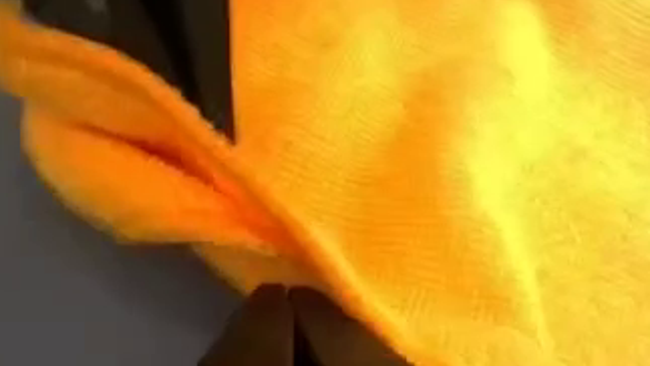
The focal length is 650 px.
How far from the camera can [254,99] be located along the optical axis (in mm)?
153

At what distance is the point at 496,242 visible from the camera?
146 millimetres

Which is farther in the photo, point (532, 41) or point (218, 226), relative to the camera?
point (532, 41)

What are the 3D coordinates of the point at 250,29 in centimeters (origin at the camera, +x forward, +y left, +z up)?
(16.1, 1.9, 3.8)

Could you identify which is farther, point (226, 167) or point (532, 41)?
point (532, 41)

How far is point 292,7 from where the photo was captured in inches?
6.54

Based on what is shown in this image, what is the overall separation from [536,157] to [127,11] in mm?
100

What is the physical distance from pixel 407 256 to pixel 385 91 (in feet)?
0.14

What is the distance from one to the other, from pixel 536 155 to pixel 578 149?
0.01 m

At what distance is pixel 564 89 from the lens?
17.5 centimetres

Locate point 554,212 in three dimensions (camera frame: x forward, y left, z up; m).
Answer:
(0.160, -0.052, -0.007)

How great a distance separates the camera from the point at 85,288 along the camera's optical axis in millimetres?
147

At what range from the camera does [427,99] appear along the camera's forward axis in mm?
162

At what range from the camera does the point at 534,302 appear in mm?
148

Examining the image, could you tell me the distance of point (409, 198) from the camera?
14.8 centimetres

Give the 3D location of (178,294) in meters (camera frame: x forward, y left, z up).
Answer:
(0.152, 0.035, -0.027)

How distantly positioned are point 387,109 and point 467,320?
52 millimetres

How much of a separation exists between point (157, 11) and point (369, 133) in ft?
0.18

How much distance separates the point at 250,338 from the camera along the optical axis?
0.08 metres

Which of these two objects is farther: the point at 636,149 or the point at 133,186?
the point at 636,149

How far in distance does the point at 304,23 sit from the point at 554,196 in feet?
0.24
